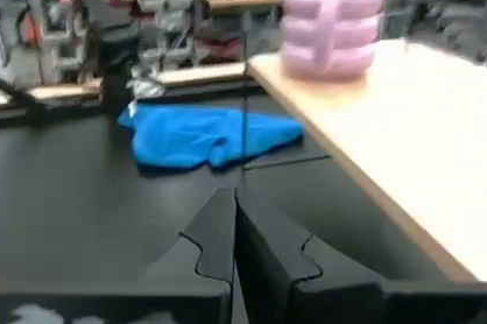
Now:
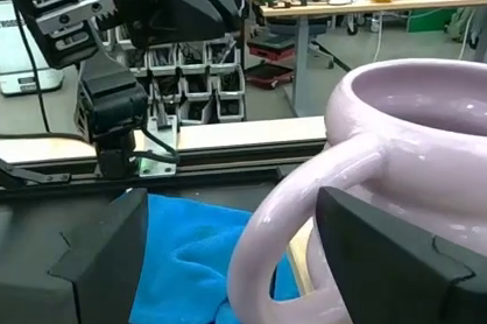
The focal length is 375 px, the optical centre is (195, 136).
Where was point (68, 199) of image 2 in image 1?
[82, 118]
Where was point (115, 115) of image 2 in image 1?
[120, 45]
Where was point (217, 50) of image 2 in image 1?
[171, 39]
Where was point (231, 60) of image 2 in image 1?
[184, 47]
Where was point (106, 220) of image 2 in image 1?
on the gripper
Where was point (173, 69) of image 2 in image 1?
hidden
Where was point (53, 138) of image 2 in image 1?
[54, 86]
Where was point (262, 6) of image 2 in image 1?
out of view
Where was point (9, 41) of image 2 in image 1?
out of view
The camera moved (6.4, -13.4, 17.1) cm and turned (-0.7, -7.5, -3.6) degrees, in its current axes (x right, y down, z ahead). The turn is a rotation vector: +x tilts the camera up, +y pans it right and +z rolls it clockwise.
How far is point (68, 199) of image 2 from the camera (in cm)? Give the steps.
Same point in image 1: (82, 118)
Lens distortion: small
Corrected for the turn = (82, 118) rotated by (0.7, 7.5, 3.6) degrees = (135, 109)
Disparity in y = 109 - 199 = -90 px
Pixels from centre = 109 - 136 = -27 px
Depth = (focal length * move down - pixels from centre * move ahead) / disparity = (375 * (-13.4) - (-27) * 17.1) / (-90) = (-5025 - (-461.7)) / (-90) = -4563.3 / (-90) = 50.7 cm
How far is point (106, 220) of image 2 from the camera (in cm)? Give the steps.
Same point in image 1: it moves with the camera, so can't triangulate
Estimated depth ~ 8.2 cm
